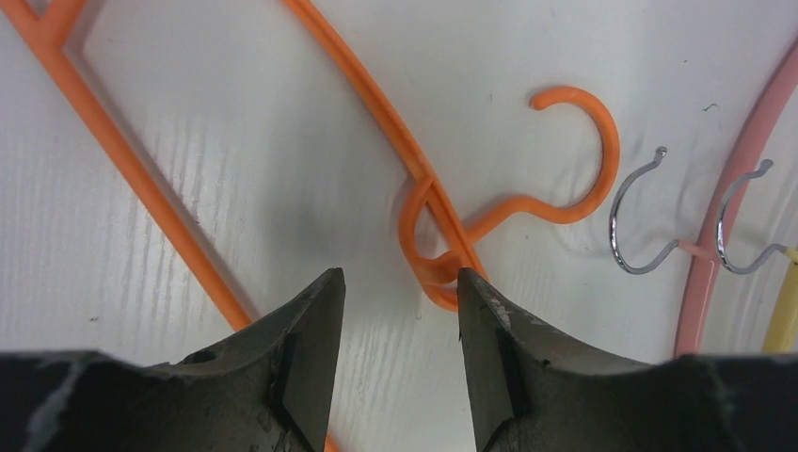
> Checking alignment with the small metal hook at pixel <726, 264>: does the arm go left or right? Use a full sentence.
Relative to the gripper, the small metal hook at pixel <726, 264> is on the right.
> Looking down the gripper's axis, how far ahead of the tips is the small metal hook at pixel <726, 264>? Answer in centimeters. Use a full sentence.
Measured along the approach axis, the fingertips are short of the small metal hook at pixel <726, 264> by 2.7 cm.
